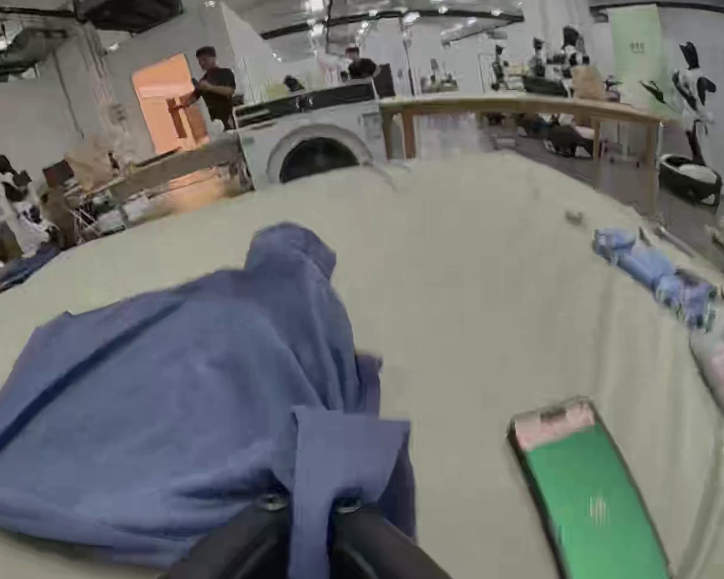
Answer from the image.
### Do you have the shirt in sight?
Yep.

